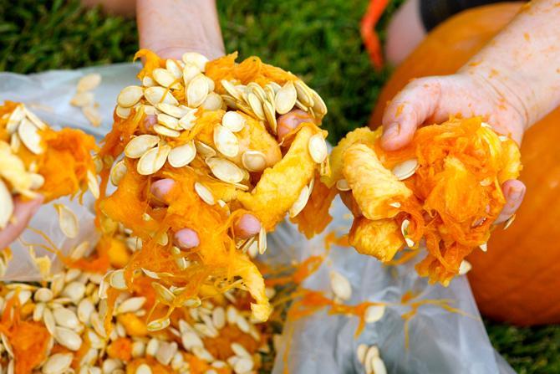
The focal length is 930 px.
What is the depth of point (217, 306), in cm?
58.0
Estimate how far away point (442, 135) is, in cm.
45.3
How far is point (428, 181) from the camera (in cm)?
45.1
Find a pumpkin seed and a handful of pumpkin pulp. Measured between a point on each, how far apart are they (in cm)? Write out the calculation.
Pumpkin seed: pixel (225, 170), depth ~ 44.2 cm
Handful of pumpkin pulp: pixel (208, 173), depth ~ 44.9 cm
Offset across the image ~ 0.9 cm
Depth offset = 44.9 - 44.2 = 0.7 cm
Straight-line distance = sqrt(offset across the image**2 + depth offset**2) = sqrt(0.9**2 + 0.7**2) = 1.1 cm
